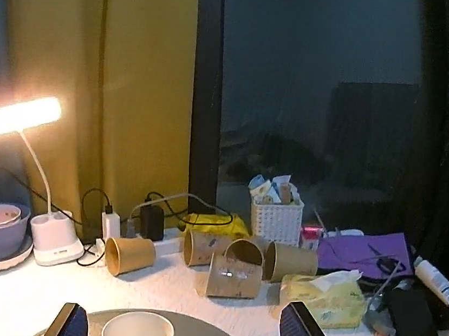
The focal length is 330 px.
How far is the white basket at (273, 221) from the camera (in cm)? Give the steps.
Actual span ≈ 10.1 cm
Edge pixels: (251, 222), (301, 224)
Span in the image = √((301 - 251)² + (224 - 222)²) = 50 px
Distance = focal length × actual span / span in the image = 330 × 10.1 / 50 = 66.7 cm
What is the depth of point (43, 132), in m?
0.587
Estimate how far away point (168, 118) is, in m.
0.631
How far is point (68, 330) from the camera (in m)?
0.097
